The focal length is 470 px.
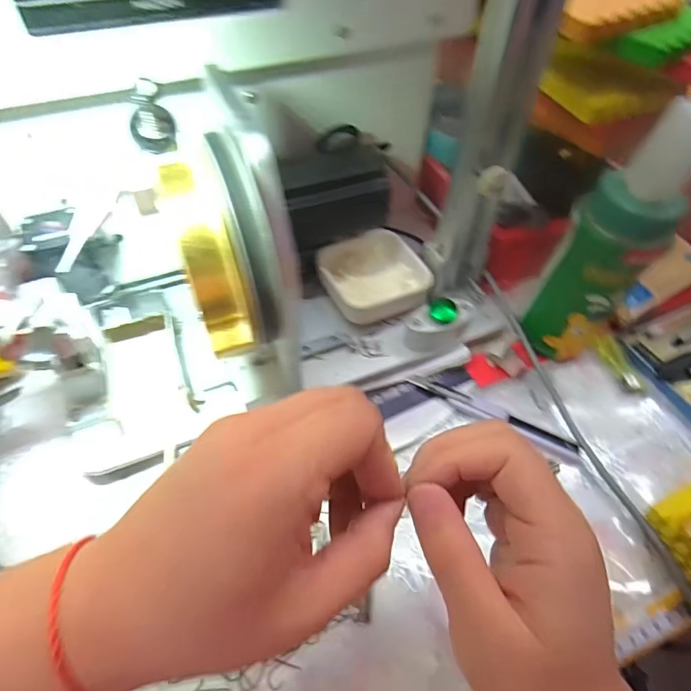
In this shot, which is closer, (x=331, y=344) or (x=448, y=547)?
(x=448, y=547)

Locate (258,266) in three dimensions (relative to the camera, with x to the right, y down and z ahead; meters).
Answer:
(-0.040, -0.037, 0.216)

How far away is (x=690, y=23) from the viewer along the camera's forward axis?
29.7 cm

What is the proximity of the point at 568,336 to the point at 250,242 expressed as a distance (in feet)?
0.926

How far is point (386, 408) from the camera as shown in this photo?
0.368 m

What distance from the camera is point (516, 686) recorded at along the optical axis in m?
0.163

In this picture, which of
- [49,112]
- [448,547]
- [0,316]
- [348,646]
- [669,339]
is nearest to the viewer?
[448,547]

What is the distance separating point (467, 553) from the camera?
0.564 feet

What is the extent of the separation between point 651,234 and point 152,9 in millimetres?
321

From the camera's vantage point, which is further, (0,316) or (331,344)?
(331,344)

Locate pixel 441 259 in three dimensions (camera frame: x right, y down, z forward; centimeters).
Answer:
(8.0, -7.1, 38.9)

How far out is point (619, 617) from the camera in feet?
0.952

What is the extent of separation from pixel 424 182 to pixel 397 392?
22.3cm

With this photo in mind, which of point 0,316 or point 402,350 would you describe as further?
point 402,350

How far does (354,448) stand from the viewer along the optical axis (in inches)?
5.89

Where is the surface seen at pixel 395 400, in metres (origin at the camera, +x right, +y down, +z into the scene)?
(0.039, 0.044, 0.372)

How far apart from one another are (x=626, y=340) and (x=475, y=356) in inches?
5.34

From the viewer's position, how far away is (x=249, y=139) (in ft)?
0.715

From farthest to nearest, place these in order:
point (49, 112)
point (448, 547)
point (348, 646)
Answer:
point (49, 112) → point (348, 646) → point (448, 547)

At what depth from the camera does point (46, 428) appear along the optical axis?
13.82 inches

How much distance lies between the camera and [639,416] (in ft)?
1.223

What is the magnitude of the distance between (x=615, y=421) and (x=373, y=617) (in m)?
0.239

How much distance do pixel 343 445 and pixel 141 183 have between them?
1.017 feet
